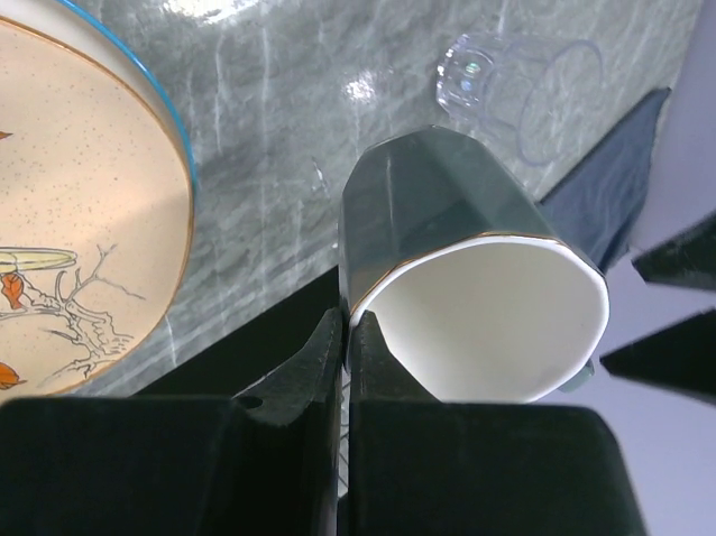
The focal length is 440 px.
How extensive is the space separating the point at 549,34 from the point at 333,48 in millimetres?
219

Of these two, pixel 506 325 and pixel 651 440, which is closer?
pixel 506 325

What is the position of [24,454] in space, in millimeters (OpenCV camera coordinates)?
(-24, 13, 31)

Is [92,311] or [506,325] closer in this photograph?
[506,325]

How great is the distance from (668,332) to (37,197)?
34.3 cm

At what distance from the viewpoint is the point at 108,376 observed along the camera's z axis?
31.2cm

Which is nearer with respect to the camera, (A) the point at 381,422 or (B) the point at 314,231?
(A) the point at 381,422

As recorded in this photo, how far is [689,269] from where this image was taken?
172 mm

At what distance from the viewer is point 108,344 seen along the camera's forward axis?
0.262 metres

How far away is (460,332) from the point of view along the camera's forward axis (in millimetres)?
180

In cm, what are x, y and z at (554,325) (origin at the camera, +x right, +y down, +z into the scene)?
(6.9, 2.0, 15.2)

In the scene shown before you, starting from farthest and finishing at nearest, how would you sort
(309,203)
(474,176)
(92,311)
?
(309,203)
(92,311)
(474,176)

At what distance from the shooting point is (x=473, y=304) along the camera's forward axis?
0.591 ft

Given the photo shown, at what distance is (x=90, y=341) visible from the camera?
258mm

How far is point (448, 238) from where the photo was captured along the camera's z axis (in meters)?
0.117

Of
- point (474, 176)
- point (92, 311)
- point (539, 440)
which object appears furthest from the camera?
point (92, 311)

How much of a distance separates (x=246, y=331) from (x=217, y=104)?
0.597 feet

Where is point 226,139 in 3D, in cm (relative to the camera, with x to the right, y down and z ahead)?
(-8.0, -7.8, 26.8)

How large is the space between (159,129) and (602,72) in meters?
0.447

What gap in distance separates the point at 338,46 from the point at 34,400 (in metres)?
0.286

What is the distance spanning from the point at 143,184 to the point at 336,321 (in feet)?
0.510

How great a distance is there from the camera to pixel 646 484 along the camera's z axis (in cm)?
59.2

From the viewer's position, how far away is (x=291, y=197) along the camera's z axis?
1.046ft
